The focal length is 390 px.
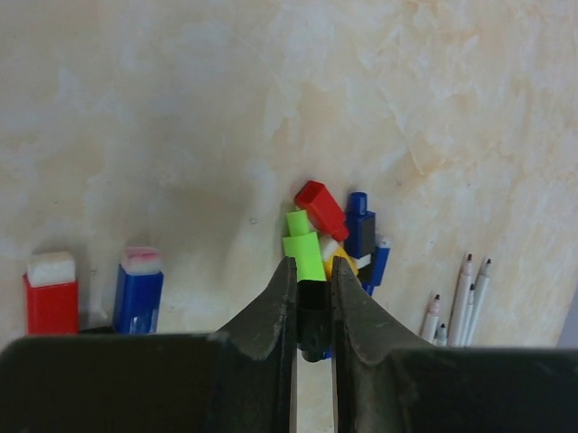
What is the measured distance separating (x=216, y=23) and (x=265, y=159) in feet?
0.18

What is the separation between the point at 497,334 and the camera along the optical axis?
0.40 m

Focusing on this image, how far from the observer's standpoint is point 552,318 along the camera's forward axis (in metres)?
0.54

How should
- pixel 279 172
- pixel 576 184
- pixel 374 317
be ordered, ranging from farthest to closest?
1. pixel 576 184
2. pixel 279 172
3. pixel 374 317

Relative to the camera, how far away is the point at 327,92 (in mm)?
178

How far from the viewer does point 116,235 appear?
0.14m

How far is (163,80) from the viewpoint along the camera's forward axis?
0.438 ft

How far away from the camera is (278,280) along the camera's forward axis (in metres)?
0.12

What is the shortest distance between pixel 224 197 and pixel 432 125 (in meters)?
0.14

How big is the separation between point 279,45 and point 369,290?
137mm

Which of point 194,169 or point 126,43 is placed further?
point 194,169

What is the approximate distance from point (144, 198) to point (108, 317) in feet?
0.15

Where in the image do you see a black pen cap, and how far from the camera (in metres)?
[314, 307], 0.127 metres

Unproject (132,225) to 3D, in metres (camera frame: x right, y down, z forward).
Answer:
(-0.054, 0.003, 0.140)

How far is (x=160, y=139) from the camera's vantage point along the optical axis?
0.453ft

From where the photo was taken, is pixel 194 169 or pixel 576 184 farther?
pixel 576 184

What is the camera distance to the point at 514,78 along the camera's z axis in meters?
0.28

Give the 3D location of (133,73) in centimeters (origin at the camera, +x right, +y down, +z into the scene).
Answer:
(-5.0, -4.6, 12.8)
